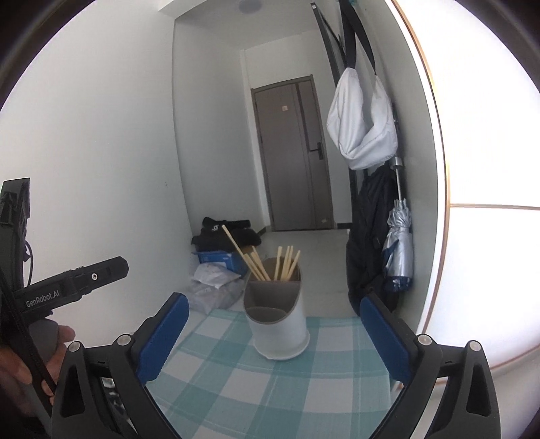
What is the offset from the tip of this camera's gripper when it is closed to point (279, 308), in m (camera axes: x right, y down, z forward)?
(0.006, 0.099, 0.239)

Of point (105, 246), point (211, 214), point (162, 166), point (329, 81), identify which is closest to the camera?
point (105, 246)

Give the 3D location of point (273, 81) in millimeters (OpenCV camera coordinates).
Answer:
(-28, -1975, 2163)

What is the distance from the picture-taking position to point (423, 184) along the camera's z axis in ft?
1.095

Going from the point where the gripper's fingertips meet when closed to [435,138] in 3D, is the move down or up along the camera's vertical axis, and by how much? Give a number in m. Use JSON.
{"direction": "up", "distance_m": 0.194}

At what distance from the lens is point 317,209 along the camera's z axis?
256.2 centimetres

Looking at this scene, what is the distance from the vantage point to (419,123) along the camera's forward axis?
0.925 ft

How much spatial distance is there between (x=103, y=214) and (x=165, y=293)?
0.634 meters

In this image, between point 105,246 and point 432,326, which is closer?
point 432,326

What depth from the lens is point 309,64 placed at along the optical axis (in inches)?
76.19

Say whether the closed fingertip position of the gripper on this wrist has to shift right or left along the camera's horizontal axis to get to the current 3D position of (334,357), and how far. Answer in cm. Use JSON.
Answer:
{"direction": "right", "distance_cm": 10.9}

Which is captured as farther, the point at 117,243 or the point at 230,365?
the point at 117,243

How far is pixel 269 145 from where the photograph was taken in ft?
8.136

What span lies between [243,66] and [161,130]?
194.8 cm

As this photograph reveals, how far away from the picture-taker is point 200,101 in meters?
1.496

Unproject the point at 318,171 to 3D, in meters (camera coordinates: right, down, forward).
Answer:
(0.507, -0.764, 2.399)

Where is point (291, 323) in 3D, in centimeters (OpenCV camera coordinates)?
(2.5, 14.8, 32.4)

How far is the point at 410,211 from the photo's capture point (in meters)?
0.438

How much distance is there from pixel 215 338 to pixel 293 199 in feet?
7.653

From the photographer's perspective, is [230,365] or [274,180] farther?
[274,180]

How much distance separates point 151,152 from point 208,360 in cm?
123.3

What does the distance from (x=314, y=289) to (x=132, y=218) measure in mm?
1203

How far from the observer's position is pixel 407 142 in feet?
1.242

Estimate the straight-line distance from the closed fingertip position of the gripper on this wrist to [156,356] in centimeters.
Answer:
8.3

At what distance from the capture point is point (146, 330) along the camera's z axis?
0.068m

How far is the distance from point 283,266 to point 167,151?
1.269 m

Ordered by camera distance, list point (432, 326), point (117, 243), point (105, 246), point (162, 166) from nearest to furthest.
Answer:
1. point (432, 326)
2. point (105, 246)
3. point (117, 243)
4. point (162, 166)
